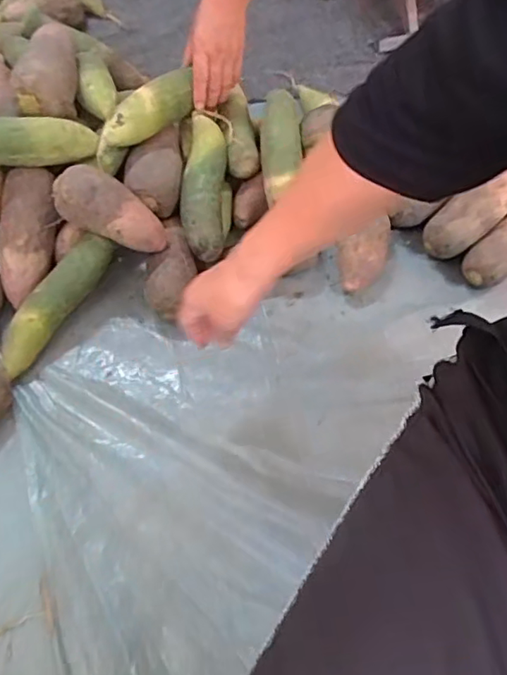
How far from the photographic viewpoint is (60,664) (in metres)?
0.543

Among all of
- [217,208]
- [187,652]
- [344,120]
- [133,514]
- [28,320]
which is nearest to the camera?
[344,120]

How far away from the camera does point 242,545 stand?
23.78 inches

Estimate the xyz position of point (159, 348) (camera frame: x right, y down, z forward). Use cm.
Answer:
(-12.3, 1.5, 73.1)

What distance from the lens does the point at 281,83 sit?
1009 mm

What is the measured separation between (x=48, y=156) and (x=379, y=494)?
596 mm

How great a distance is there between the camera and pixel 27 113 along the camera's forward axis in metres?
0.706

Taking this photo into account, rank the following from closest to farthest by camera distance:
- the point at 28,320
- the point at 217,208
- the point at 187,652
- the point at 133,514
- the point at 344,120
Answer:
the point at 344,120, the point at 187,652, the point at 133,514, the point at 28,320, the point at 217,208

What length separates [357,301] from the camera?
2.602 feet

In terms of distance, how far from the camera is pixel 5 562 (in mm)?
579

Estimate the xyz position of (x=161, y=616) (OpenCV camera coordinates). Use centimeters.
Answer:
(-9.4, 28.5, 56.2)

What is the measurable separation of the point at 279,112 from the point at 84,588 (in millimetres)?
621

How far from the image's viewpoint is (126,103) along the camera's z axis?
2.397ft

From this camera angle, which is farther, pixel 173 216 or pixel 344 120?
pixel 173 216

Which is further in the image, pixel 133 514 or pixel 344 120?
pixel 133 514

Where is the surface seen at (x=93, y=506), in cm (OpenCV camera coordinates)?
(-17.9, 18.9, 61.4)

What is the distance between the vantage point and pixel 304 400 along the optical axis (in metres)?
0.696

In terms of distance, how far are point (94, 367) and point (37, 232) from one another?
7.54 inches

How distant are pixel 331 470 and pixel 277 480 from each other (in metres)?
0.063

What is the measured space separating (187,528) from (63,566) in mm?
137

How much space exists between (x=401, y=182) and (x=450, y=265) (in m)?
0.503

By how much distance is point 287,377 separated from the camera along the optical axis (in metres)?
0.714

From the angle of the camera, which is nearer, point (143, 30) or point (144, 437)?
point (144, 437)
